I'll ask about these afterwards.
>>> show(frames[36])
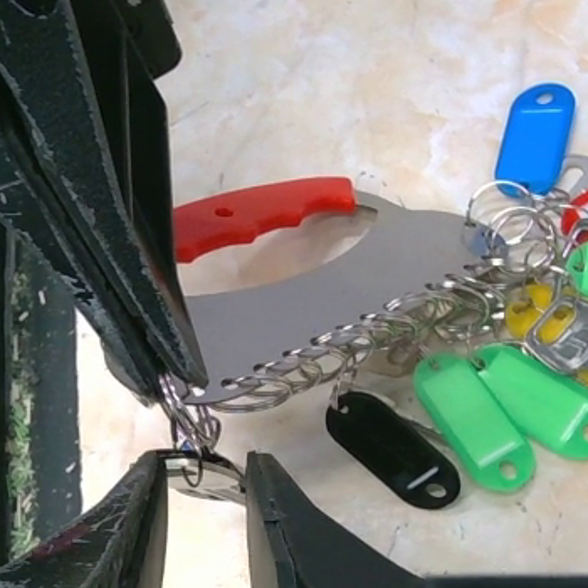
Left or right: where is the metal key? Right
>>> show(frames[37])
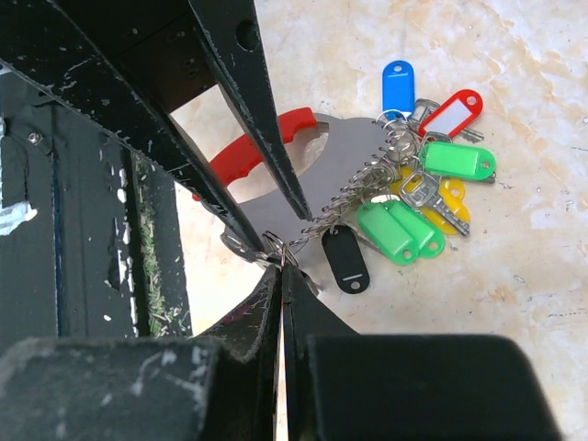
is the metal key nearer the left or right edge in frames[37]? Right
